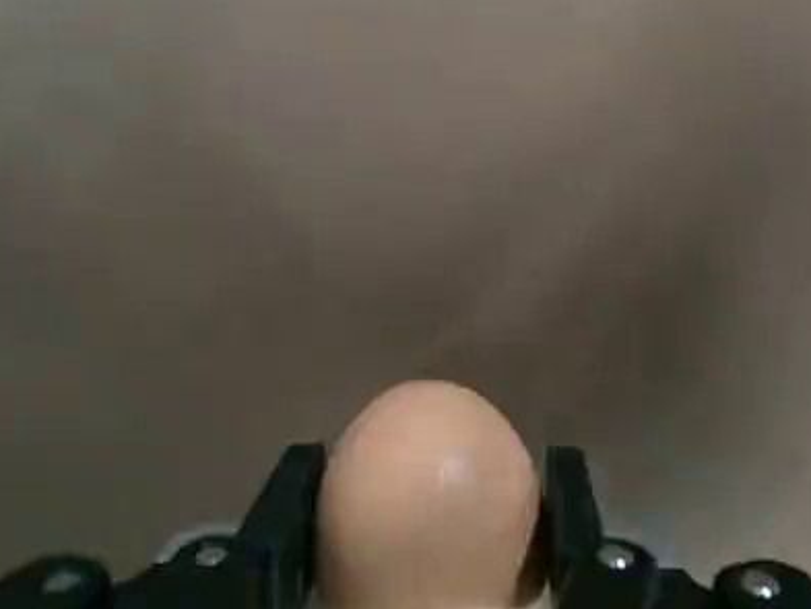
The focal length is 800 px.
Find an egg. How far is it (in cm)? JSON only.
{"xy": [428, 504], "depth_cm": 13.5}
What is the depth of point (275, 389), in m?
0.19
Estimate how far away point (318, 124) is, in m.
0.19
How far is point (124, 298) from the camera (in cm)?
17.2
